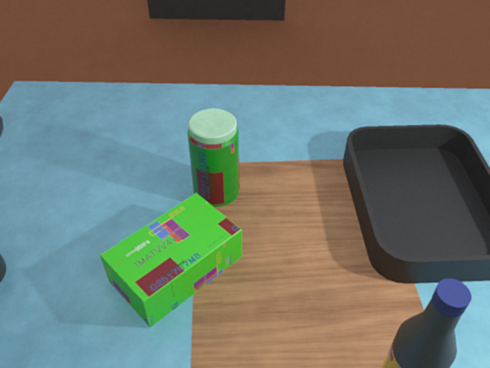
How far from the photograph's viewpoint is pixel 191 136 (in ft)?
2.418

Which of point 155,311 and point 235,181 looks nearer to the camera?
point 155,311

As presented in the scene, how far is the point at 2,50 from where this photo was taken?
105.63 inches

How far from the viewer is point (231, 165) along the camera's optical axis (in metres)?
0.762

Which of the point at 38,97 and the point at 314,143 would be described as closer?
the point at 314,143

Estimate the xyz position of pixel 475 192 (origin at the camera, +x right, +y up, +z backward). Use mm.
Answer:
(401, -14, -841)

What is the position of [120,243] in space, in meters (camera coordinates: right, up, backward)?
(-0.176, -0.084, -0.681)

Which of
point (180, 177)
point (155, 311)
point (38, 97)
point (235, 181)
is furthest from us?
point (38, 97)

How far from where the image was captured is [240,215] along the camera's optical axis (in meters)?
0.806

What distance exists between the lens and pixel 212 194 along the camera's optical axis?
79.1 centimetres

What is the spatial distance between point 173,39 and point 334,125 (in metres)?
2.019

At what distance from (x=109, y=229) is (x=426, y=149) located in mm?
600

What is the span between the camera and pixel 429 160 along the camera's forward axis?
35.40 inches

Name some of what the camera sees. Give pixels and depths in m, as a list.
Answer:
- bottle (431, 330): 0.458 m
- box (172, 257): 0.663 m

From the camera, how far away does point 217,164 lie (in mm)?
745

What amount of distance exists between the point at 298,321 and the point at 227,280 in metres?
0.121

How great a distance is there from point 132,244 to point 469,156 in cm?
60.5

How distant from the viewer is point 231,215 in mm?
806
